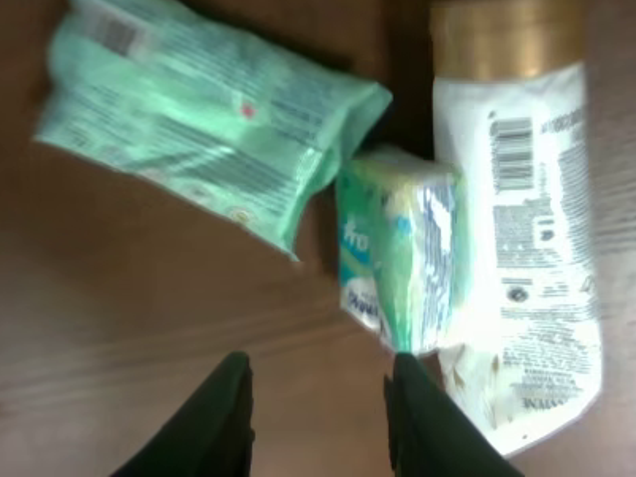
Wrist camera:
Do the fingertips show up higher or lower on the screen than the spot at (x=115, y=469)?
Higher.
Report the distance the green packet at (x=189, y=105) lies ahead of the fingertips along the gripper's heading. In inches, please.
Approximately 4.6 inches.
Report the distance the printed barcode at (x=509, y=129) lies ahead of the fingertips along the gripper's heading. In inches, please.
Approximately 3.7 inches.
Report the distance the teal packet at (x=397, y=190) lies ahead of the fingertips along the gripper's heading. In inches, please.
Approximately 3.6 inches.
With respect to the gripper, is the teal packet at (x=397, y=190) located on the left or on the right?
Right.
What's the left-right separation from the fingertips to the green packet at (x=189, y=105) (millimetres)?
49 millimetres to the left.
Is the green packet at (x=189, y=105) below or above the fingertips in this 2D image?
Above.
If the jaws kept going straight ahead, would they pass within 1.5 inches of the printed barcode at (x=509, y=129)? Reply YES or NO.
NO.
